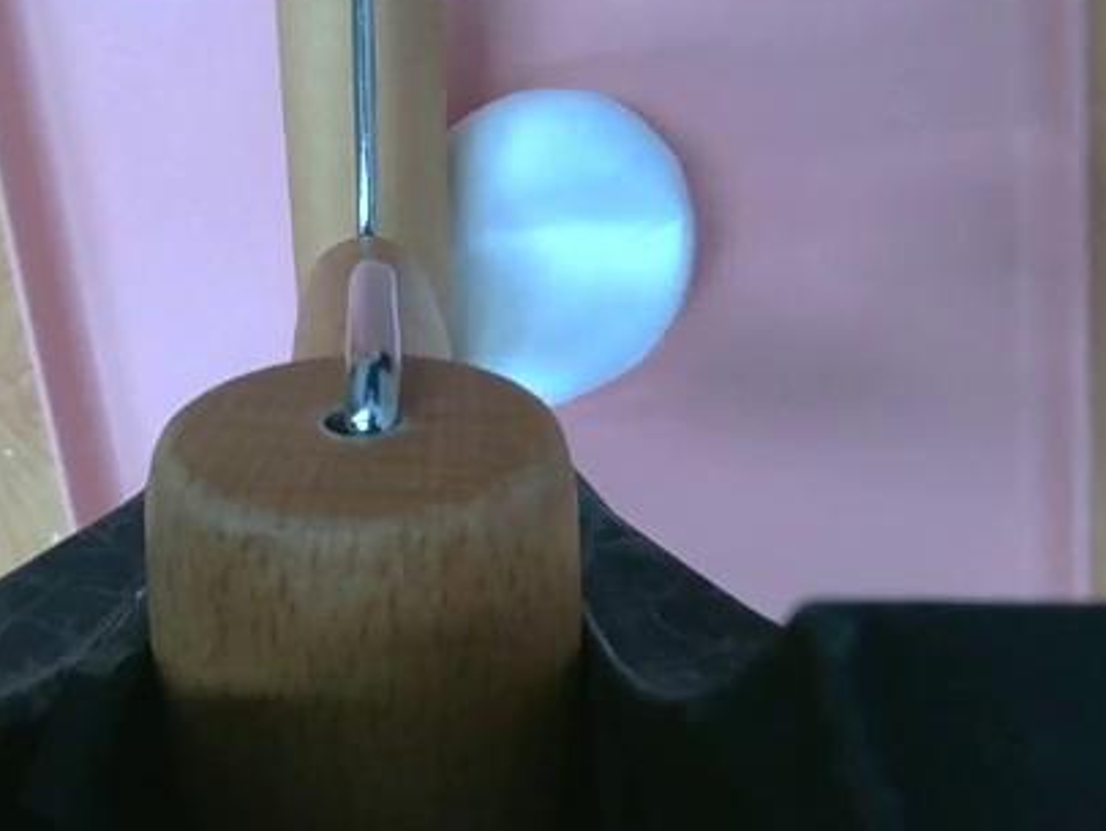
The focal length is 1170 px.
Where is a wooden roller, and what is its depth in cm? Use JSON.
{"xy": [363, 554], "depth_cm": 7.9}
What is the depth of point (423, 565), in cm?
8.0
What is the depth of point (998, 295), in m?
0.231
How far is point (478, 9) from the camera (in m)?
0.240
